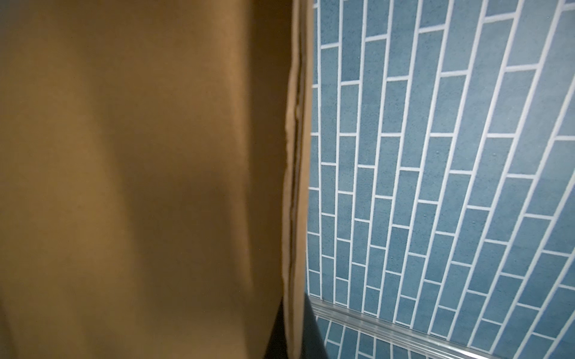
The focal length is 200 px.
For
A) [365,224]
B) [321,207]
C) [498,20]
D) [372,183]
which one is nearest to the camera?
[498,20]

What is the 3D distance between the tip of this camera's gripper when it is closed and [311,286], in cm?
59.6

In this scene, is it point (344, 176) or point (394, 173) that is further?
point (344, 176)

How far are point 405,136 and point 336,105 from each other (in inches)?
5.76

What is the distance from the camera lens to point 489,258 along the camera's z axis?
0.409m

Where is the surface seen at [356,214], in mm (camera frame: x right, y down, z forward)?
(154, 60, 487)

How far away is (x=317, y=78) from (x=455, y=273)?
493mm

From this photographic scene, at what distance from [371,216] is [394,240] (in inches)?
2.95

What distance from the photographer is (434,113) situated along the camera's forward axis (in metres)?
0.359

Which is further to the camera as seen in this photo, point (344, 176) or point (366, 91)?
point (344, 176)

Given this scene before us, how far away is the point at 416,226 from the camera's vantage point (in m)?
0.441

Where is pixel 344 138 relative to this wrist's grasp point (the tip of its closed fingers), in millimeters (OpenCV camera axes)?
(113, -150, 342)

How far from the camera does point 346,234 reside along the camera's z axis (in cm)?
51.9

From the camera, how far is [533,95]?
30.5cm

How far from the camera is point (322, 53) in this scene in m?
0.397

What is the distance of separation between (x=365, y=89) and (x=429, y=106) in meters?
0.114

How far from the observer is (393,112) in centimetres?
38.3

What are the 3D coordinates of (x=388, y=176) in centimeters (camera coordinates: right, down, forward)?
(20.2, -2.3, 42.7)

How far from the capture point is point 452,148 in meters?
0.368

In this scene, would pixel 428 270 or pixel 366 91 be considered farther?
pixel 428 270

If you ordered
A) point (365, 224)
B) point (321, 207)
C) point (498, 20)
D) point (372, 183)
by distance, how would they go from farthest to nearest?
point (321, 207) > point (365, 224) > point (372, 183) > point (498, 20)

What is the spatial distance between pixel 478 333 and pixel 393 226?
1.040 ft

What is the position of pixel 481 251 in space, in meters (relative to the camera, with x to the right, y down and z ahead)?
(0.382, 0.119, 0.409)

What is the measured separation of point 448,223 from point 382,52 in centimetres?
33.7

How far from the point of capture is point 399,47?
0.347 m

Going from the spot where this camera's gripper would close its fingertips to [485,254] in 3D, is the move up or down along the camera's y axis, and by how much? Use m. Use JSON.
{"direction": "down", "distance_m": 0.075}
